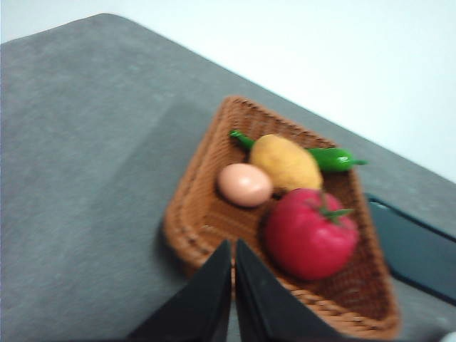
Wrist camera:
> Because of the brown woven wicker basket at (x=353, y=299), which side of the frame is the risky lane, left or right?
right
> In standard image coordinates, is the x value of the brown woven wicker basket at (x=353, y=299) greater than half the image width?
yes
